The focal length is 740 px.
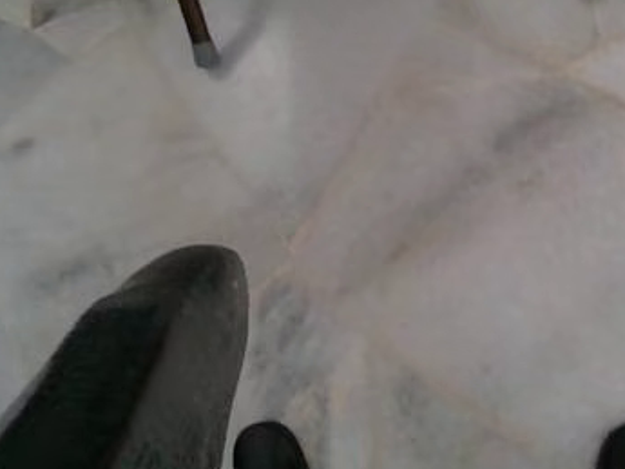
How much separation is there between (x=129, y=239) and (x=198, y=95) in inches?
6.67

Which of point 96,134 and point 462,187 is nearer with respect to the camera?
point 462,187

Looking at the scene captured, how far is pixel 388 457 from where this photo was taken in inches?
25.31

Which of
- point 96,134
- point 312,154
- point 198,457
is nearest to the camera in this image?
point 198,457

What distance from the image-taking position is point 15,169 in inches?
34.86

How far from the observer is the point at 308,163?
28.62 inches

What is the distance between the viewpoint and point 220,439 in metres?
0.092

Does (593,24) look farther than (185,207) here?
No

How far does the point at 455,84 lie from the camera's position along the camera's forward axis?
68.3cm

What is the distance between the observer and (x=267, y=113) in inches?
29.85

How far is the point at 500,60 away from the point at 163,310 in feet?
2.126

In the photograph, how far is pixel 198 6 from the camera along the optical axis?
0.760 metres

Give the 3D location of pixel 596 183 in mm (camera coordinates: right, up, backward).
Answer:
(249, 44, -615)

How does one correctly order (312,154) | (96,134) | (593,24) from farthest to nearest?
(96,134) → (312,154) → (593,24)

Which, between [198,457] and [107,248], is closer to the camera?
[198,457]

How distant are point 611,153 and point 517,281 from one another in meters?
0.141

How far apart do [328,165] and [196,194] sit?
0.482 ft

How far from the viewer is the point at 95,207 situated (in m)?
0.825

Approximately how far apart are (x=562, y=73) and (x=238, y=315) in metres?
0.615

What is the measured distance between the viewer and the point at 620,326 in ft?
1.930

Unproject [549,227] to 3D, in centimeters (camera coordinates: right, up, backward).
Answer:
(20.9, 0.5, -62.5)

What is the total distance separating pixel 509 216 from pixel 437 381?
0.161 m

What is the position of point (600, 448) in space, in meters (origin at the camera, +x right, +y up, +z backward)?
(0.238, -0.179, -0.579)
